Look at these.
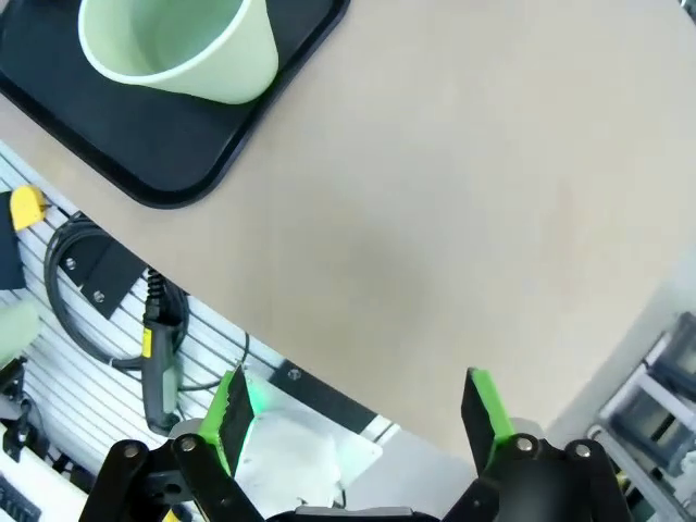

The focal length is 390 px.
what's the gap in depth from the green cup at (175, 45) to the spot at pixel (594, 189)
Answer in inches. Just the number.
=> 3.9
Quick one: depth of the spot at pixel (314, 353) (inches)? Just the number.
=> 13.9
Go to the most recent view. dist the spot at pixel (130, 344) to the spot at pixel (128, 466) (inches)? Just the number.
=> 19.4
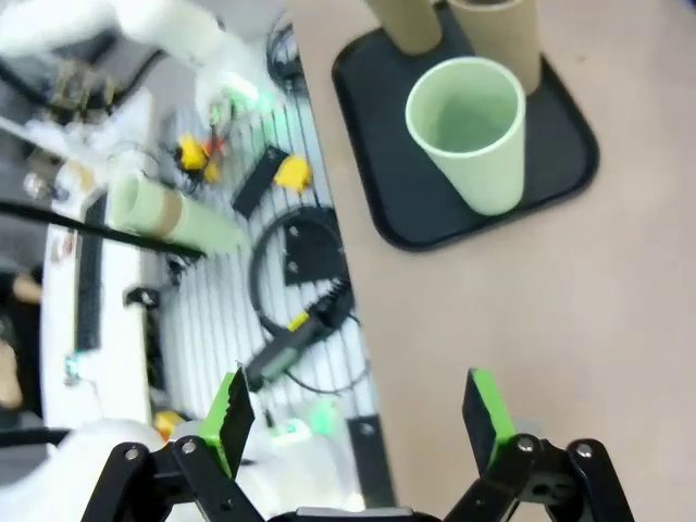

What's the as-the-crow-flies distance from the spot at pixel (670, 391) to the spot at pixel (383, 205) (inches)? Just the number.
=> 14.8
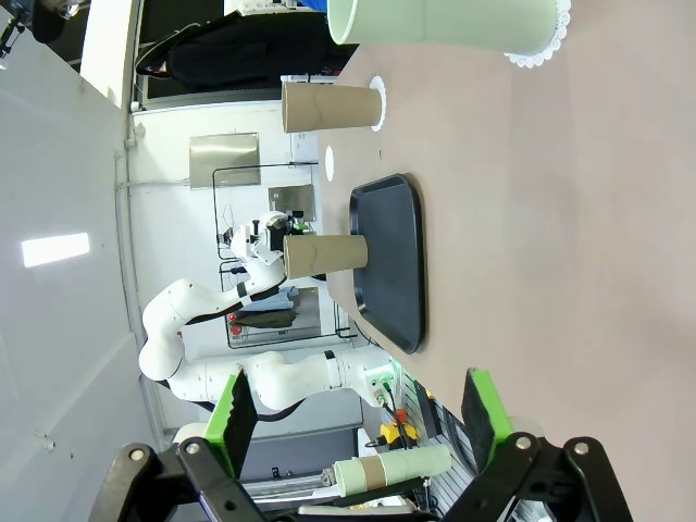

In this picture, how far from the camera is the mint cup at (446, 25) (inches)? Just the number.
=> 8.5
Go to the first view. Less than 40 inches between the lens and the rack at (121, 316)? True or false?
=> True.
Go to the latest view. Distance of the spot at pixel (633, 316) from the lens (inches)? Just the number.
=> 8.3
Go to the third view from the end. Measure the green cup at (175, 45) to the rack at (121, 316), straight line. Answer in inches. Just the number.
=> 15.4
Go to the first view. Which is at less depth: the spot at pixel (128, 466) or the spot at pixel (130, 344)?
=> spot at pixel (128, 466)
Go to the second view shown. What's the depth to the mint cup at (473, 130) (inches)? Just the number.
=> 13.7
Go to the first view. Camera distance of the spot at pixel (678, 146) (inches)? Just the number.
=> 12.2
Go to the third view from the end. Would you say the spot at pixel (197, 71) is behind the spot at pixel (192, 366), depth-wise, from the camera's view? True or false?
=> False.
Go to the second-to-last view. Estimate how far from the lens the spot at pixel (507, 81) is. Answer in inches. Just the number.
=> 9.9
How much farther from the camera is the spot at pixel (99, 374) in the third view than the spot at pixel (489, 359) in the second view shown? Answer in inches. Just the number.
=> 96.5
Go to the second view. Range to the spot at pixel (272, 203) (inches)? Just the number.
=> 28.4
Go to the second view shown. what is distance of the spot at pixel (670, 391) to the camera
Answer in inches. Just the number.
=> 11.1
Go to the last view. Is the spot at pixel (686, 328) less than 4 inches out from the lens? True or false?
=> False.
